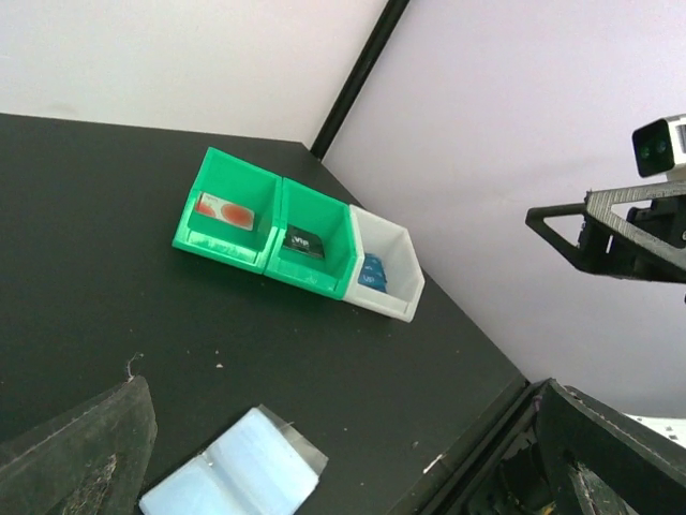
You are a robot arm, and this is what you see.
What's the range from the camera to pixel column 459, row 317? 30.7 inches
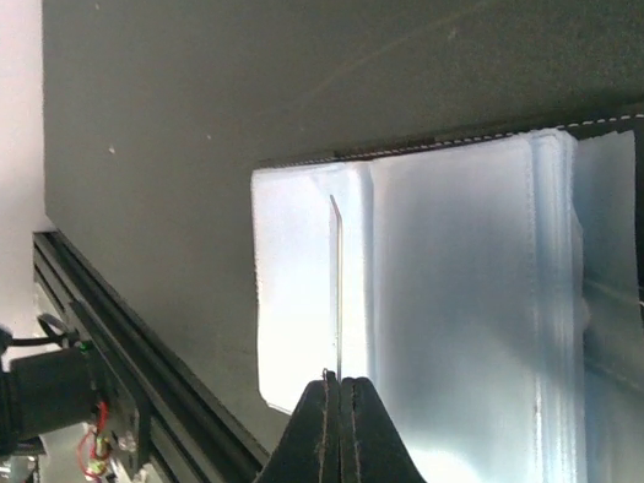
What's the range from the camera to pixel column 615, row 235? 4.0 inches
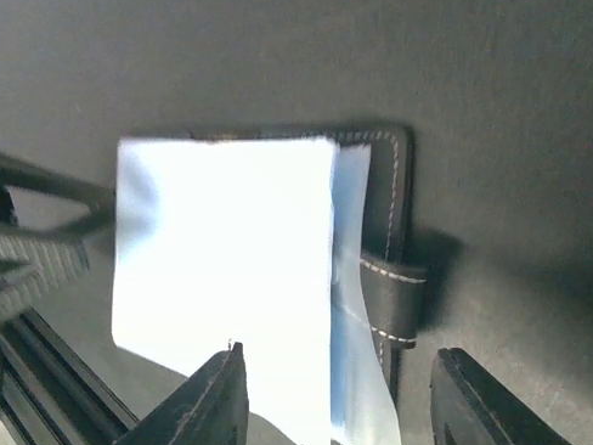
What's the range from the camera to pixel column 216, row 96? 7.7 inches
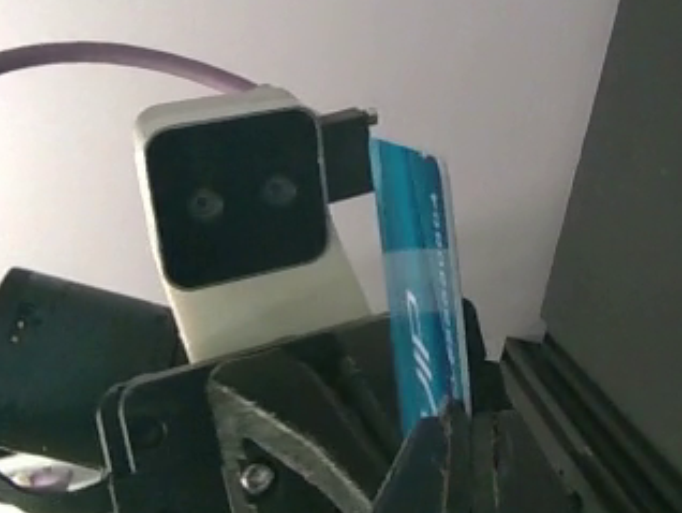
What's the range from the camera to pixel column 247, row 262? 8.3 inches
